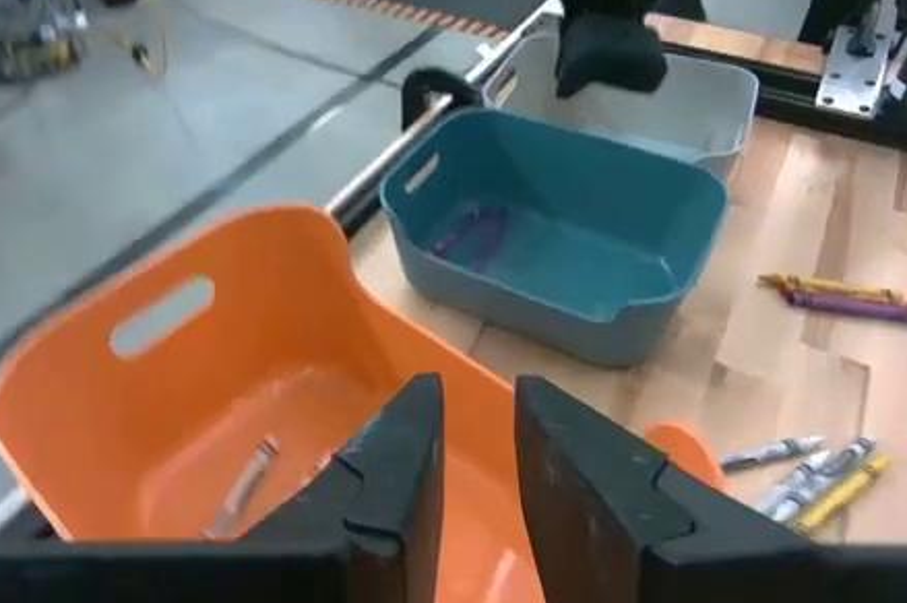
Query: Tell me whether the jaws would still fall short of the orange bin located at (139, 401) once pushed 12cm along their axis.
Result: Yes
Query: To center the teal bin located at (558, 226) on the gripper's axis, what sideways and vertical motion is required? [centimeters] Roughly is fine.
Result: Right: 10cm; down: 8cm
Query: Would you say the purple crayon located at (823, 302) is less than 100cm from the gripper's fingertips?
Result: Yes
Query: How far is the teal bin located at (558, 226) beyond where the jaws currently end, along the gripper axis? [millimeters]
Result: 408mm
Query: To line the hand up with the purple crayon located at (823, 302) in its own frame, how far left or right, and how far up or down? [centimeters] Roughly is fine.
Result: Right: 27cm; down: 11cm
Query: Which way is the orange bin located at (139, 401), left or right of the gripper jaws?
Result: Left
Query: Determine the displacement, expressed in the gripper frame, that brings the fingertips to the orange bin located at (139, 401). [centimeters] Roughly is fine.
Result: Left: 16cm; down: 12cm; forward: 21cm
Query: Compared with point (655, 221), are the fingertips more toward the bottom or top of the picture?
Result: Bottom
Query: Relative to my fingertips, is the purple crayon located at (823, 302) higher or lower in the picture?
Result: Higher
